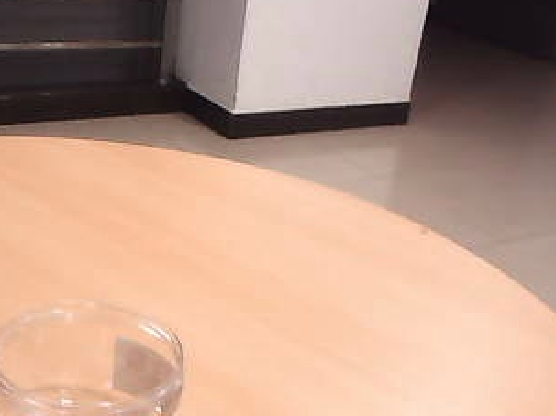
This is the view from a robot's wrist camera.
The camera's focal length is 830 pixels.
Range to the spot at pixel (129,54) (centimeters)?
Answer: 368.6 cm
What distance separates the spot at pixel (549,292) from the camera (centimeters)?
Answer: 254.2 cm
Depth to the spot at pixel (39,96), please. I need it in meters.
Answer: 3.452 m
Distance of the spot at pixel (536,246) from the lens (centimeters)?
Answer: 285.0 cm
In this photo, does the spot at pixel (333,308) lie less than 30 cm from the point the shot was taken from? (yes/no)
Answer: No
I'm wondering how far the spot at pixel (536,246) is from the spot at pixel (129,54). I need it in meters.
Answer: 1.897 m
